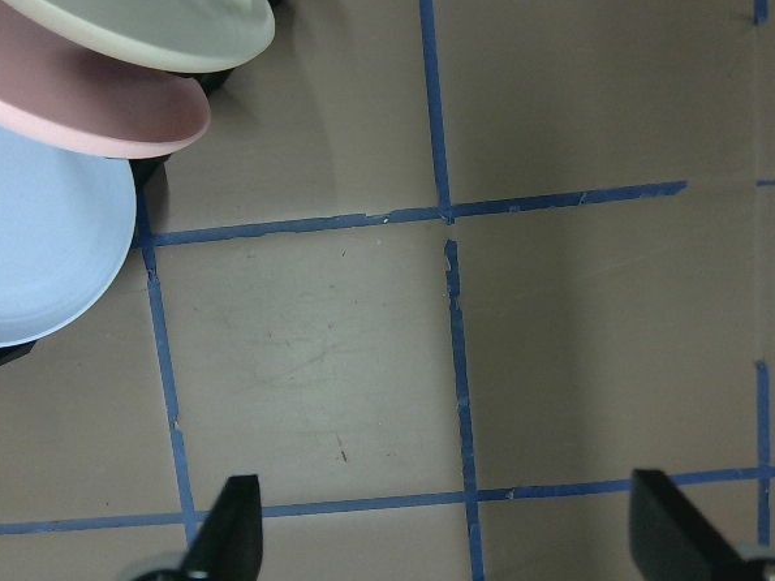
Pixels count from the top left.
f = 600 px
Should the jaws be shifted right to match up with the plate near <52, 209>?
no
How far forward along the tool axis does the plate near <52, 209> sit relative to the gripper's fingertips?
around 12.5 inches
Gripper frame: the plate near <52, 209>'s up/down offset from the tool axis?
up 2.8 inches
